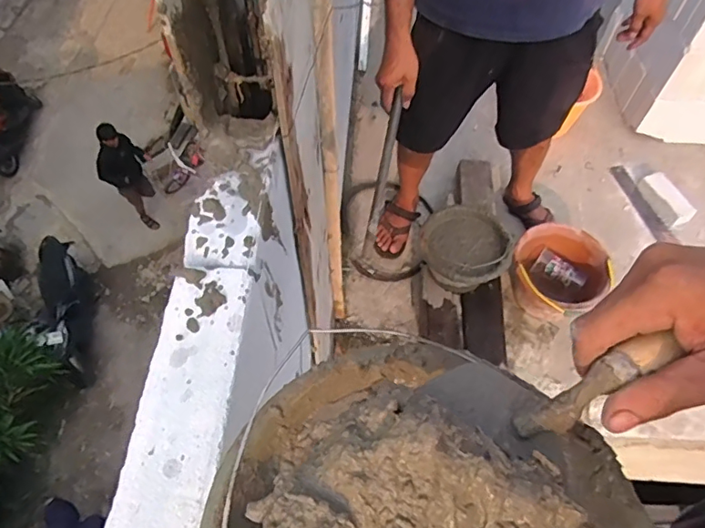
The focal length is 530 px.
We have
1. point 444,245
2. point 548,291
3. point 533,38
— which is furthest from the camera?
point 548,291

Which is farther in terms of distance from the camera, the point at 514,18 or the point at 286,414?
the point at 514,18

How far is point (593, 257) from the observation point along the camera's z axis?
1649mm

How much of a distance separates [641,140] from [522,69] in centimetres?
115.2

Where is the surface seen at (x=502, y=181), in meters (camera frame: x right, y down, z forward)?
(0.548, -0.301, 1.932)

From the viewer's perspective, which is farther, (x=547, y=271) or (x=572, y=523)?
(x=547, y=271)

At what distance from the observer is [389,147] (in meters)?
1.09

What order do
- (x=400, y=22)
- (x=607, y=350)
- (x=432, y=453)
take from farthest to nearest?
(x=400, y=22) → (x=607, y=350) → (x=432, y=453)

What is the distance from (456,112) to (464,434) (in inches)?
49.94

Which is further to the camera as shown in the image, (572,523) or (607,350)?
(607,350)

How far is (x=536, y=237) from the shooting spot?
5.229 ft

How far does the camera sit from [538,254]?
1692 mm

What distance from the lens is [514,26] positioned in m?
1.13

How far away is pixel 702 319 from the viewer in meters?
0.25

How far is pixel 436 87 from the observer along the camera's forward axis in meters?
1.34

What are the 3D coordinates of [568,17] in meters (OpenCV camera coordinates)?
(0.466, -0.531, 1.138)

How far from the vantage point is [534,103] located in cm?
138.3

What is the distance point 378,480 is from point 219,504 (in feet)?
0.36

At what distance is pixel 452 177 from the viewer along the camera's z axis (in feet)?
6.66

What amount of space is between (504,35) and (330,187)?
508mm

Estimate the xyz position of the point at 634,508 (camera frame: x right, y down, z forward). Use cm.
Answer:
(15.7, 13.6, 29.5)

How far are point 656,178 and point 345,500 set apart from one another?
216.8 cm

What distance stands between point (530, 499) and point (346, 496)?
0.271 ft
